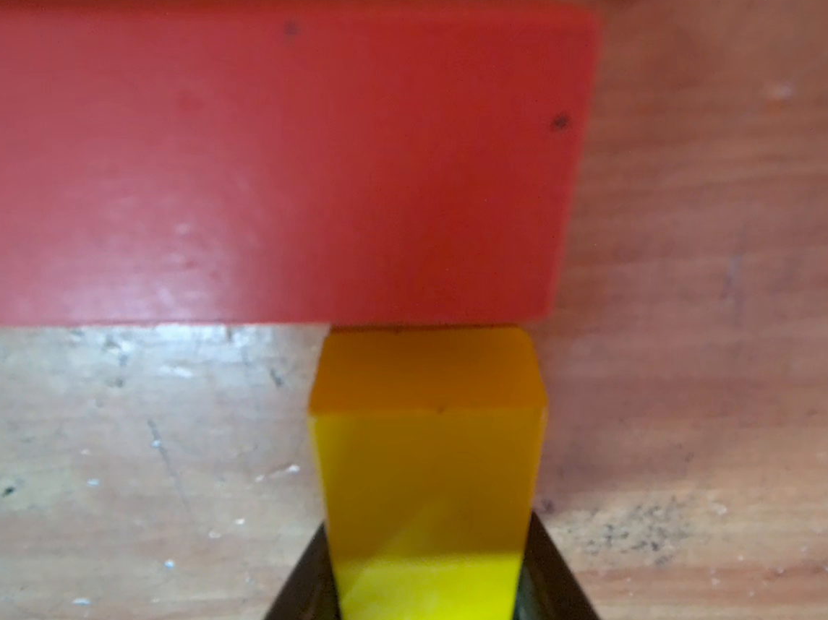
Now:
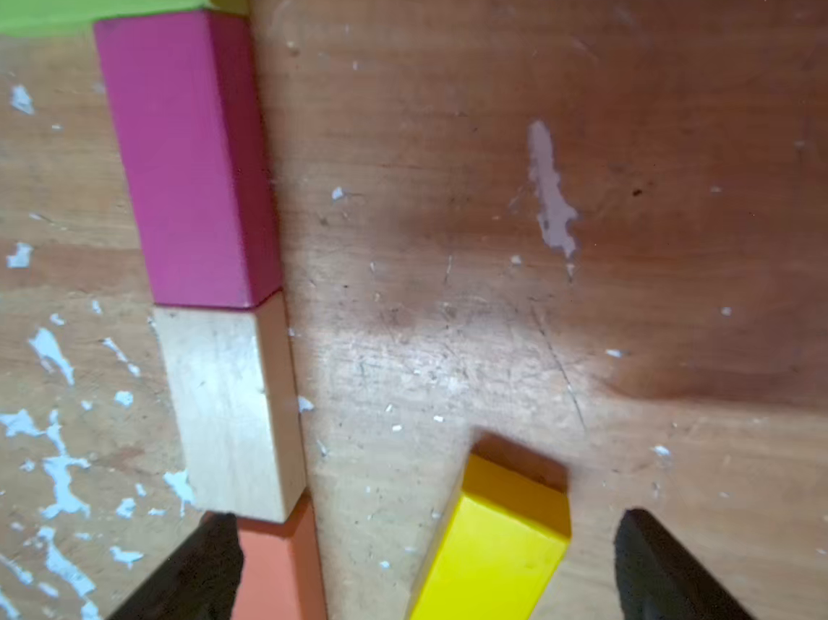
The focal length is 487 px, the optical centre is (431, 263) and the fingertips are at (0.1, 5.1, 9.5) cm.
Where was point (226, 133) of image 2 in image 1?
out of view
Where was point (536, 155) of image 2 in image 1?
out of view
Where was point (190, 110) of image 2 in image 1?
out of view
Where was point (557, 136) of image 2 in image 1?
out of view
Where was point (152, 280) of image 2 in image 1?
out of view
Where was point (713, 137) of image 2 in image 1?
[65, 443]
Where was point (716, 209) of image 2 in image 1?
[105, 496]
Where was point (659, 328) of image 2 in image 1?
[113, 580]
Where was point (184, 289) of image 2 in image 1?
out of view
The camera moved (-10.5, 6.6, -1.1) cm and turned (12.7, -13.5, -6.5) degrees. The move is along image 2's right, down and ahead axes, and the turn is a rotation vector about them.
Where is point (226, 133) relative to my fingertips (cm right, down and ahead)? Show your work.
Same point in image 1: out of view, so can't triangulate
Depth by eye ~ 10.8 cm
Right of the camera ~ -4.5 cm
Down from the camera ~ -2.7 cm
Offset = (right, down, depth) - fingertips = (-4.5, -2.7, 10.8) - (0.1, 5.1, 9.5) = (-4.6, -7.8, 1.3) cm
Between the fingers? no
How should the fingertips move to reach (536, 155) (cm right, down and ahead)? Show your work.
Same point in image 1: out of view, so can't triangulate
Depth by eye ~ 10.8 cm
Right of the camera ~ 2.3 cm
Down from the camera ~ -2.2 cm
Offset = (right, down, depth) - fingertips = (2.3, -2.2, 10.8) - (0.1, 5.1, 9.5) = (2.2, -7.3, 1.3) cm
Between the fingers? no
